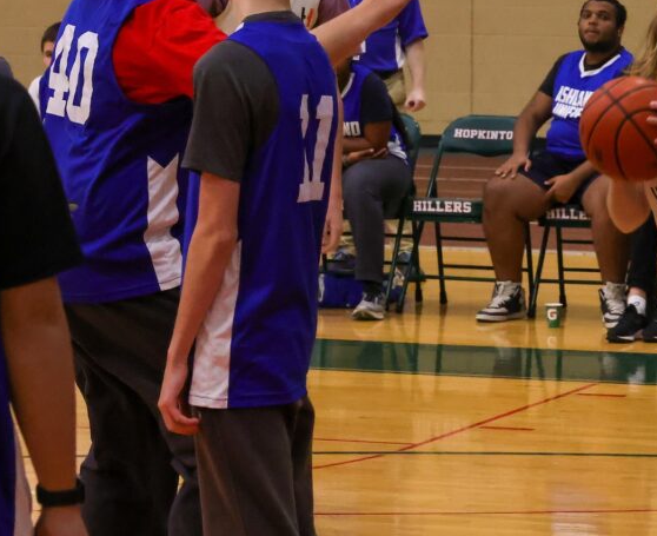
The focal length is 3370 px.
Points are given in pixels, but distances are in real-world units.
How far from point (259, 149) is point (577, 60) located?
11.7 metres

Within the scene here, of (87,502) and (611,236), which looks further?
(611,236)

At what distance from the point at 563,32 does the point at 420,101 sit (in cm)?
651

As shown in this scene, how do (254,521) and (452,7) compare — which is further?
(452,7)

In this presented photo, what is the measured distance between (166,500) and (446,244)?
14.7m

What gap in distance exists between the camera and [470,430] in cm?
1218

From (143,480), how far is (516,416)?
539cm

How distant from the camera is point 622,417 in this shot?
41.2 ft

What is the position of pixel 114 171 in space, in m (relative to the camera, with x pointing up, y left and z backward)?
(0.20, 0.44, -6.98)

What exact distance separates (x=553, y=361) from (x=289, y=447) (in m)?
9.02

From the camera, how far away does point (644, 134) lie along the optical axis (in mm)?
6921

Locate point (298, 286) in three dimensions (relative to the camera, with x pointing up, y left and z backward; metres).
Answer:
(-0.03, 0.05, -5.94)

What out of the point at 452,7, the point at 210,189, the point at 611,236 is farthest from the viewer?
the point at 452,7

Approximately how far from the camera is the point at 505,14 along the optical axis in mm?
23920

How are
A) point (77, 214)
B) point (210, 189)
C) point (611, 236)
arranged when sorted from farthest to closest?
1. point (611, 236)
2. point (77, 214)
3. point (210, 189)

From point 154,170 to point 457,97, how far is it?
17.2m

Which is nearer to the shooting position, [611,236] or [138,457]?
[138,457]

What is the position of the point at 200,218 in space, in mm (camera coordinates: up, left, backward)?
(85, 220, -5797)

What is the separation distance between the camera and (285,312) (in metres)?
5.92

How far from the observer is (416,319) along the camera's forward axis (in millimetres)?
17211

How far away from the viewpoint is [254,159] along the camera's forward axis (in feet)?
19.1

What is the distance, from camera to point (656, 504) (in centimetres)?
1014

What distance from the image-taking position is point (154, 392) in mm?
7056
